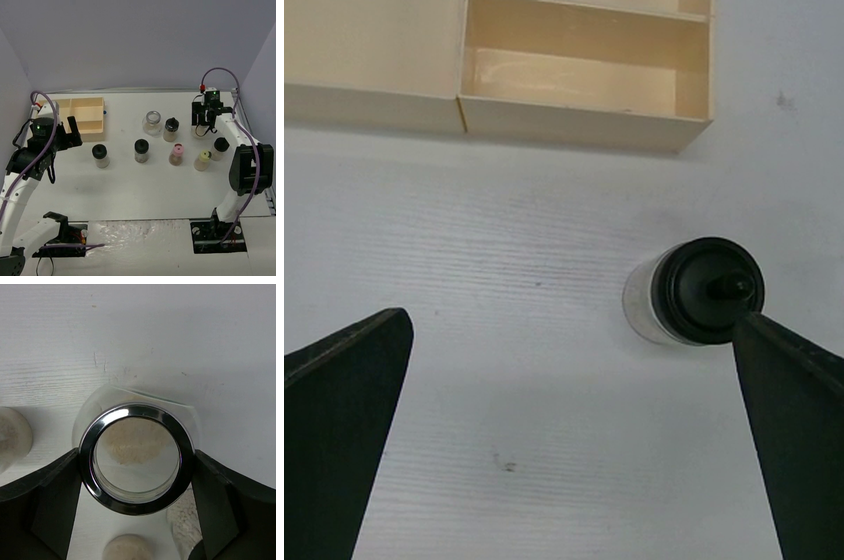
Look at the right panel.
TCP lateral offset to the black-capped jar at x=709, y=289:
69 mm to the right
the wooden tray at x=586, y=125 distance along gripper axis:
232 mm
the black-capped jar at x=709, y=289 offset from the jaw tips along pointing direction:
96 mm
